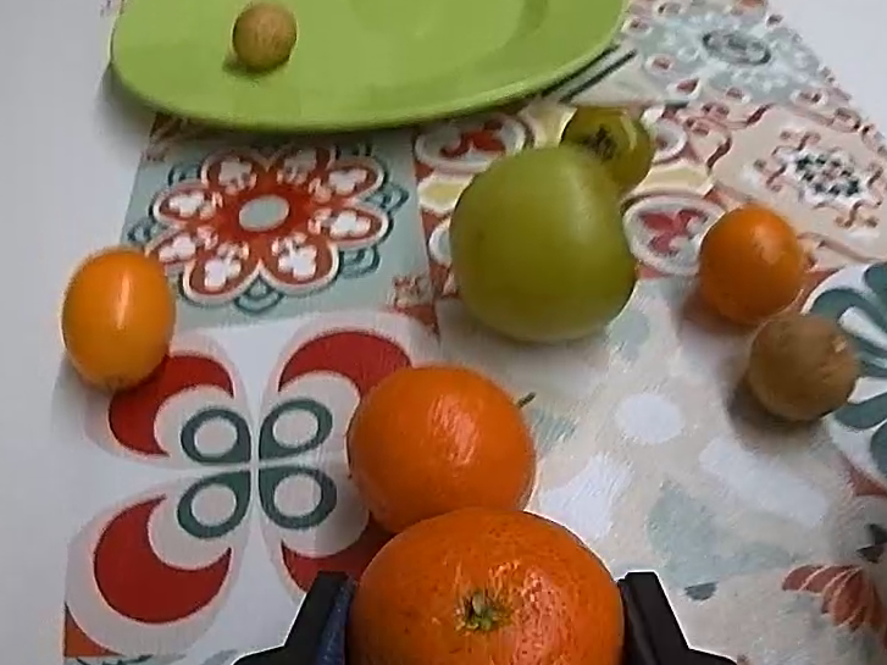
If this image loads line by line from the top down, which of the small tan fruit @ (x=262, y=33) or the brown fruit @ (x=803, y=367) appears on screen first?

the small tan fruit

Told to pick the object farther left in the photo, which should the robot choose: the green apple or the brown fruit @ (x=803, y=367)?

the green apple

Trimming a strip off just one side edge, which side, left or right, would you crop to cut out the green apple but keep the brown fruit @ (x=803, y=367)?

left

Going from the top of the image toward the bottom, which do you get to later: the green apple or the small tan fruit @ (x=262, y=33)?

the green apple

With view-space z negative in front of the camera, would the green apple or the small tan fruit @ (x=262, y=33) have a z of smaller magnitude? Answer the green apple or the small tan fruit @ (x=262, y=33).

the green apple

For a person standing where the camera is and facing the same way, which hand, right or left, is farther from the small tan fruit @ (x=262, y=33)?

right

